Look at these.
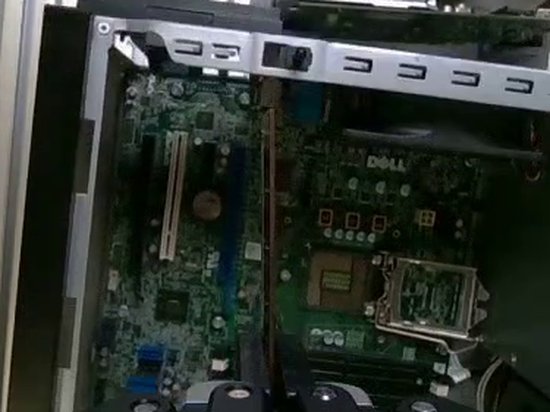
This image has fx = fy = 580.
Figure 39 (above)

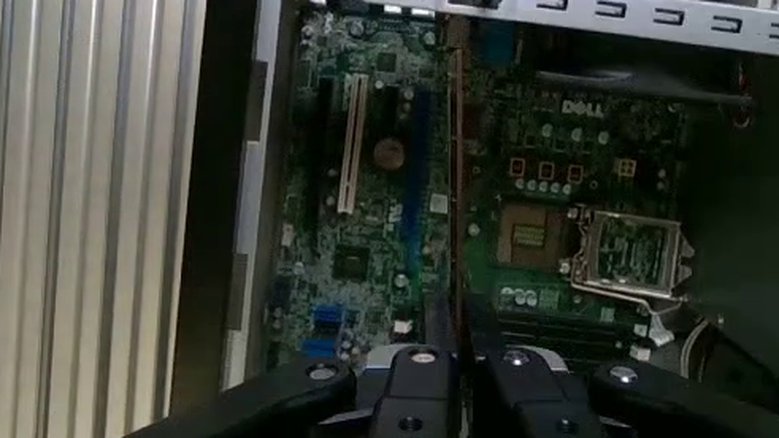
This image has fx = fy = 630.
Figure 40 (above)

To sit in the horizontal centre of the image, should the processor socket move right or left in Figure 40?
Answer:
left
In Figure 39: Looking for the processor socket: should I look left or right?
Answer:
right
